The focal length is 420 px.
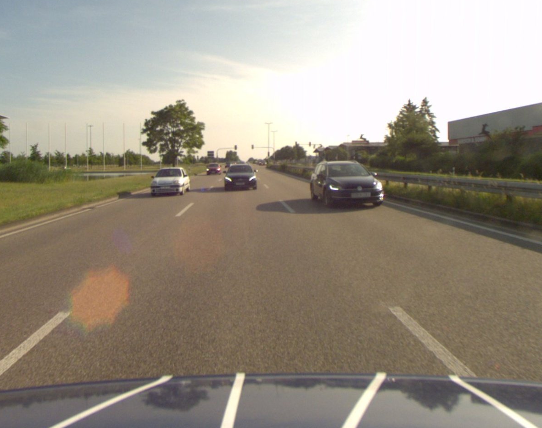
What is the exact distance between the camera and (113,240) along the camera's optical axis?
9.20 m

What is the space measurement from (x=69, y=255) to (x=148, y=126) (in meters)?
67.6

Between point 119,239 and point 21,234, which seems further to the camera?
point 21,234

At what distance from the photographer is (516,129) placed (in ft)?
162

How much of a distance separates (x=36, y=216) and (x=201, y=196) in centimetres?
883

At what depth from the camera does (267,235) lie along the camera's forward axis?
944 centimetres

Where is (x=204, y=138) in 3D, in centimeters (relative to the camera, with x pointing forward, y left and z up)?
(7364, 1245, 1381)

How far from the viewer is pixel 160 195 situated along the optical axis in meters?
21.2

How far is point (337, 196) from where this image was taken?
48.9ft

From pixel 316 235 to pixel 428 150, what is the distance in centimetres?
6577

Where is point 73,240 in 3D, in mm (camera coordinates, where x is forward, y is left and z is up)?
(9333, 4565, -594)

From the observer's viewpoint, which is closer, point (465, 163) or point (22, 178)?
point (22, 178)

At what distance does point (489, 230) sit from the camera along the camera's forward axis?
945 cm

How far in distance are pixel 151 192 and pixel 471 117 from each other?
64.1 m

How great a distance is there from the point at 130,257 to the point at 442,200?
8.86m

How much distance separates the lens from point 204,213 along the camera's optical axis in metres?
13.6

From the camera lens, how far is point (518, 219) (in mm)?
9111

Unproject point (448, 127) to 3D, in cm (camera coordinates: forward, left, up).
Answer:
(7902, -3277, 1657)

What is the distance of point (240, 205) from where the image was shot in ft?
52.5

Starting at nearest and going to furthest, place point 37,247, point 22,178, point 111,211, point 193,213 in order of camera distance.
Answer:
point 37,247
point 193,213
point 111,211
point 22,178

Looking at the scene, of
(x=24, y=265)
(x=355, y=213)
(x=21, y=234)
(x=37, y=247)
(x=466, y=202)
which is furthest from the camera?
(x=355, y=213)

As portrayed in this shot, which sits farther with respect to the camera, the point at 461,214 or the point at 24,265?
the point at 461,214

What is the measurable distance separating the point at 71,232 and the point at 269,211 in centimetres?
595
